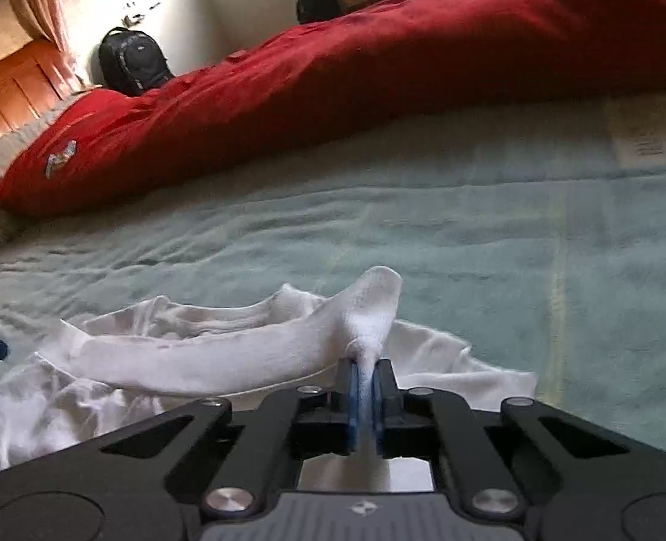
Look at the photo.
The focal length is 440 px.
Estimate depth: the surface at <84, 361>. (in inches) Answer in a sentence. The estimated depth of the surface at <84, 361> from the camera is 11.3 inches.
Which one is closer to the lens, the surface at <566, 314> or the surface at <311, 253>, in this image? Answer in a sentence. Comparing the surface at <566, 314> and the surface at <311, 253>, the smaller distance from the camera belongs to the surface at <566, 314>.
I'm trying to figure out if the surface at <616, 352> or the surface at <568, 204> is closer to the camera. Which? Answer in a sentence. Between the surface at <616, 352> and the surface at <568, 204>, the one more in the foreground is the surface at <616, 352>.
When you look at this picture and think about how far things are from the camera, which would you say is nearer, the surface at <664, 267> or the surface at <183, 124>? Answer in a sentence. Measured from the camera, the closer of the surface at <664, 267> and the surface at <183, 124> is the surface at <664, 267>.
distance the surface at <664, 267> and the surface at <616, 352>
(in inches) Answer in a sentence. The distance from the surface at <664, 267> to the surface at <616, 352> is 2.7 inches.
